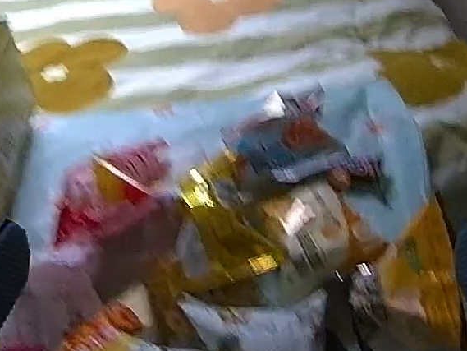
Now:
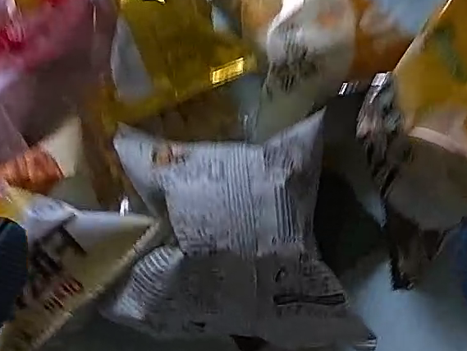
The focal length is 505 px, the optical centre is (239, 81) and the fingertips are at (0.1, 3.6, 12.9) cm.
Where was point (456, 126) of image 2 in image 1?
[415, 299]
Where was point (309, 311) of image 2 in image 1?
out of view
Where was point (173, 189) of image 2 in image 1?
[244, 337]
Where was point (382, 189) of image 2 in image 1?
[364, 339]
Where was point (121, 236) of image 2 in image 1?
out of view
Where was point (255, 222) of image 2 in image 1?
out of view
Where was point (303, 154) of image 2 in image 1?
[319, 316]
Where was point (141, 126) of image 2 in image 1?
[196, 295]
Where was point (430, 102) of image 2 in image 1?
[399, 285]
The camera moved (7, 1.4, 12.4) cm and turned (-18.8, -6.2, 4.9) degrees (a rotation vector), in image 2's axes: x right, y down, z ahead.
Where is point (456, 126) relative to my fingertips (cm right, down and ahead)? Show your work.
In image 1: (415, 299)
Lens distortion: too large to triangulate
Estimated depth ≈ 17.9 cm
Right of the camera ≈ 8.3 cm
Down from the camera ≈ 1.7 cm
From the fingertips = (right, down, depth) - fingertips = (8.3, 1.7, 17.9) - (0.1, 3.6, 12.9) = (8.2, -1.9, 5.0) cm
Between the fingers? no
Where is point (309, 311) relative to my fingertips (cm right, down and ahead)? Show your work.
In image 1: out of view, so can't triangulate
Estimated depth ≈ 18.2 cm
Right of the camera ≈ 2.8 cm
Down from the camera ≈ 9.0 cm
From the fingertips = (right, down, depth) - fingertips = (2.8, 9.0, 18.2) - (0.1, 3.6, 12.9) = (2.7, 5.4, 5.3) cm
Between the fingers? no
